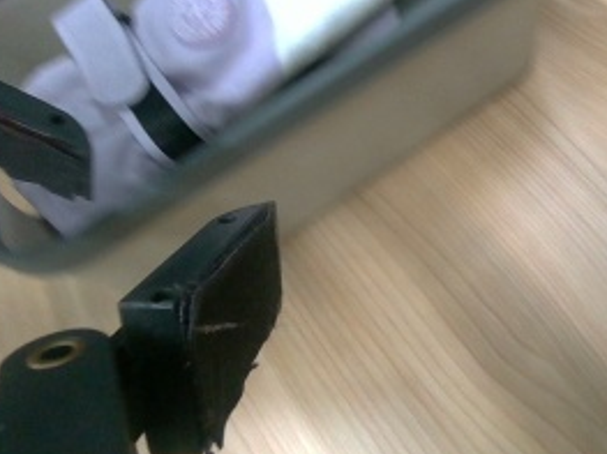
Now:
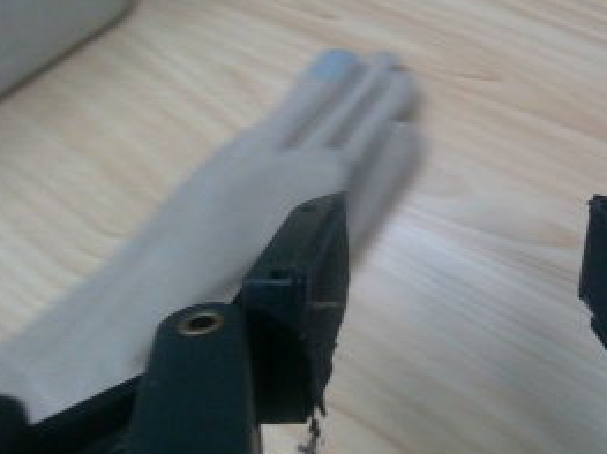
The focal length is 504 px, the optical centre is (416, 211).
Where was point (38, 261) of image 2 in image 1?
[460, 356]
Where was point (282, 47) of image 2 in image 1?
out of view
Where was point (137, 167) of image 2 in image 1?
[550, 274]
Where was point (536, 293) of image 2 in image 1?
out of view
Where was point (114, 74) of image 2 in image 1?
[516, 149]
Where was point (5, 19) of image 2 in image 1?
[446, 92]
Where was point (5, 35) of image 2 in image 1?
[439, 105]
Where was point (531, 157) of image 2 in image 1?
out of view
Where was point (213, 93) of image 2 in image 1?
out of view
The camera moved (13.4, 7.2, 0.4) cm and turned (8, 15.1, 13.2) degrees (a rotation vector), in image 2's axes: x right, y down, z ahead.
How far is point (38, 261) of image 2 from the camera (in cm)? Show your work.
In image 1: (460, 356)
Lens distortion: small
Without the rotation = (460, 356) rotated by (-8, -15.1, -13.2) degrees = (368, 437)
Disparity in x = 368 − 38 = 330 px
Pixels from centre = 368 − 416 = -48 px
Depth = (focal length × move right − pixels from centre × move ahead) / disparity = (504 × 13.4 − (-48) × 0.4) / 330 = (6753.6 − (-19.2)) / 330 = 6772.8 / 330 = 20.5 cm
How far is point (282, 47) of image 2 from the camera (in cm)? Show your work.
In image 1: out of view, so can't triangulate
Depth ≈ 26.1 cm
